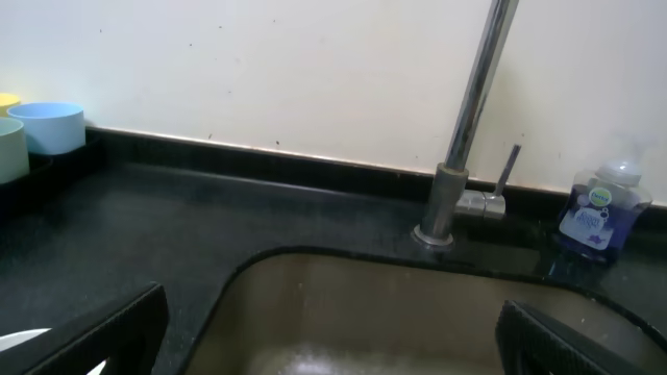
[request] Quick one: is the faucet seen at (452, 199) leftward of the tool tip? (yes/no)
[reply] no
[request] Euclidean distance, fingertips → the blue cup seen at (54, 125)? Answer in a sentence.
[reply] I'd put it at 45.0 centimetres.
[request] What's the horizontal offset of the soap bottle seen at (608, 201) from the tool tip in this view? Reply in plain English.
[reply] 26.5 centimetres right to line up with the soap bottle seen at (608, 201).
